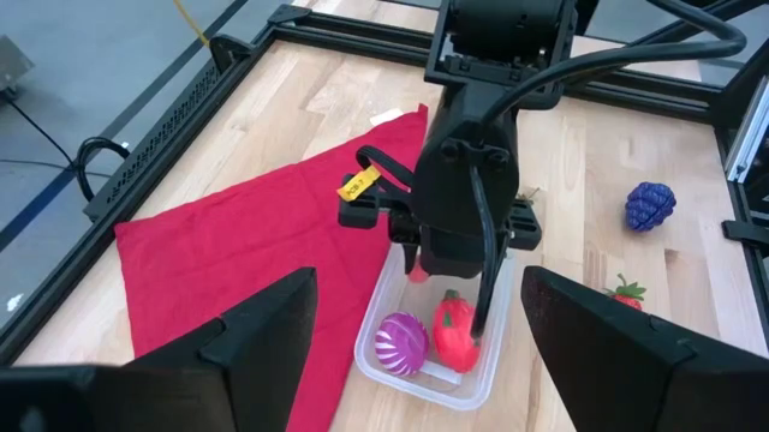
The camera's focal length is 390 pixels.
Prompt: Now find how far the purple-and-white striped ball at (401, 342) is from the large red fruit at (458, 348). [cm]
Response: 5.1 centimeters.

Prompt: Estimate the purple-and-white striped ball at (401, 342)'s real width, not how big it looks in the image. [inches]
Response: 2.0 inches.

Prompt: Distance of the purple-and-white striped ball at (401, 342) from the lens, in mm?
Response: 348 millimeters.

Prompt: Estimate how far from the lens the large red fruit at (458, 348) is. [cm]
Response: 34.7 centimeters.

